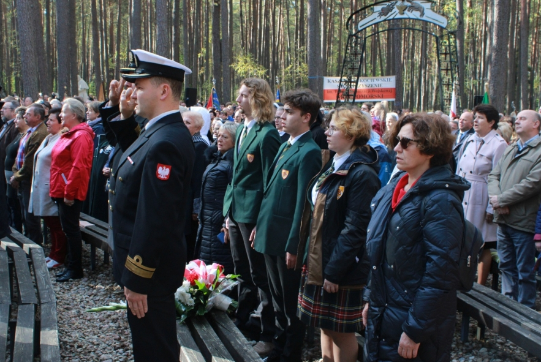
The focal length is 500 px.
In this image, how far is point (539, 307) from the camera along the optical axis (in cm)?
536

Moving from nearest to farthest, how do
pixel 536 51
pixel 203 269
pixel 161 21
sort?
1. pixel 203 269
2. pixel 161 21
3. pixel 536 51

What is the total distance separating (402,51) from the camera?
4129 cm

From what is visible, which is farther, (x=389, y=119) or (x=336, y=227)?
(x=389, y=119)

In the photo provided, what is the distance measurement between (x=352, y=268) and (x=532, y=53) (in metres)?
38.9

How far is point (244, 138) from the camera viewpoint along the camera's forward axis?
171 inches

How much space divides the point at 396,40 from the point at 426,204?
20969mm

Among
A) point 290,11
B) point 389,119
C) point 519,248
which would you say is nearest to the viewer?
point 519,248

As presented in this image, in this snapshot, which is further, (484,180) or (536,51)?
(536,51)

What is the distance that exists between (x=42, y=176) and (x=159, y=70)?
4.26m

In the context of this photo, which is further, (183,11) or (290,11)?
(290,11)

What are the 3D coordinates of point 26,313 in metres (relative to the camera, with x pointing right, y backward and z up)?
(-1.82, -3.74, -0.99)

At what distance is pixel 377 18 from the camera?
45.2 feet

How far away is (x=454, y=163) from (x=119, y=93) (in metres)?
4.04

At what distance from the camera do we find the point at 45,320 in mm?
3684

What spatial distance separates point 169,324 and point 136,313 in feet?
0.72

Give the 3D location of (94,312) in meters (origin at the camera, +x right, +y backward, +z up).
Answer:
(-1.75, -5.01, -1.31)

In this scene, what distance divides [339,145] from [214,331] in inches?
64.6

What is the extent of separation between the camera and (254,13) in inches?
1198

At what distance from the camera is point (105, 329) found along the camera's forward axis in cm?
461

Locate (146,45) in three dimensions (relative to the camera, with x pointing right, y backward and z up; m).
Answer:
(-8.65, -34.89, 9.51)

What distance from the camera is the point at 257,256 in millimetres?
4144

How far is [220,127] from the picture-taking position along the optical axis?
16.9ft
